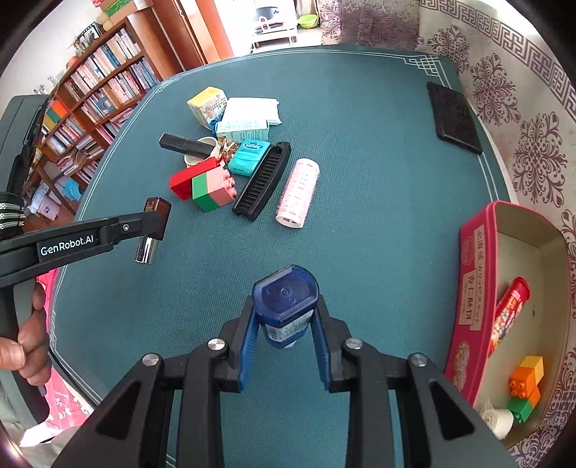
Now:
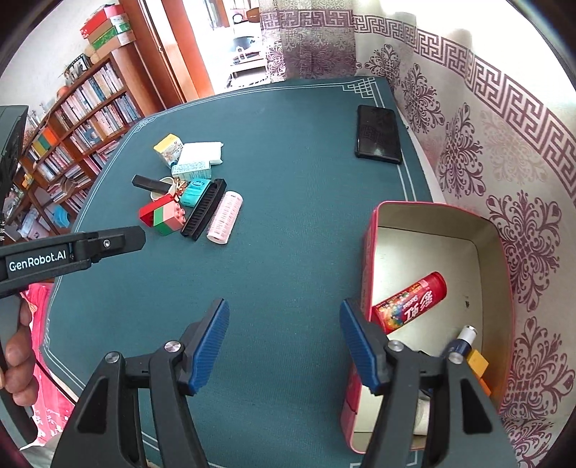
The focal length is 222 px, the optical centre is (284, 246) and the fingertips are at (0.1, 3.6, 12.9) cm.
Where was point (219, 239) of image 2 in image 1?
[294, 222]
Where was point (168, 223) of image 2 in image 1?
[213, 196]
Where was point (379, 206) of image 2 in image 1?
[494, 206]
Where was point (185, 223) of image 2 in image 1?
[238, 196]
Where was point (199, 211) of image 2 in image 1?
[259, 182]
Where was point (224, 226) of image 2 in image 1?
[302, 205]
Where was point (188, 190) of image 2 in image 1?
[239, 153]
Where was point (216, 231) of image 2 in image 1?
[291, 211]
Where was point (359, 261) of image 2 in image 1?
[457, 260]
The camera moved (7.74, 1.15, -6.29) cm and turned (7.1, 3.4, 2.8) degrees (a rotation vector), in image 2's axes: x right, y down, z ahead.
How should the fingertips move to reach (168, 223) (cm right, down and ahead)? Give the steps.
In image 1: (213, 196)
Lens distortion: too large to triangulate
Depth by eye ≈ 28.5 cm
Right of the camera ≈ -16.6 cm
Down from the camera ≈ -3.2 cm
Offset = (right, down, depth) - fingertips = (-16.6, -3.2, 28.5) - (0.1, 3.6, 12.9) = (-16.7, -6.8, 15.6) cm
Between the fingers? no
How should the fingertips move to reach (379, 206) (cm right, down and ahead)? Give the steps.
In image 1: (494, 206)
Lens distortion: too large to triangulate
Depth by eye ≈ 20.1 cm
Right of the camera ≈ 9.4 cm
Down from the camera ≈ -3.9 cm
Offset = (right, down, depth) - fingertips = (9.4, -3.9, 20.1) - (0.1, 3.6, 12.9) = (9.3, -7.5, 7.2) cm
Between the fingers? no
